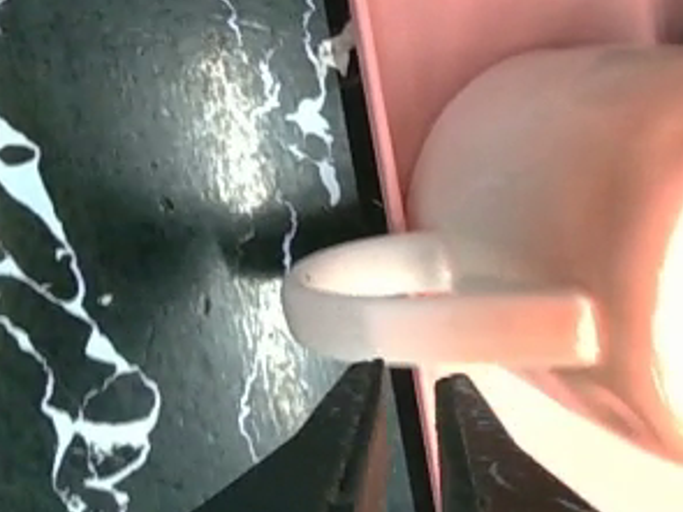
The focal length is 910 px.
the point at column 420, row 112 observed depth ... 225 millimeters
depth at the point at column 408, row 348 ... 168 millimeters
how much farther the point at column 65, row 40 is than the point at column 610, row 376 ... 40 millimeters
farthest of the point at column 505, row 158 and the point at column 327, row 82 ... the point at column 327, row 82
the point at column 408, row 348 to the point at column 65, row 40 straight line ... 101 millimeters
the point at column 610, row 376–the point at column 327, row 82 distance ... 101 millimeters
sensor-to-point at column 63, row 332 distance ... 212 millimeters
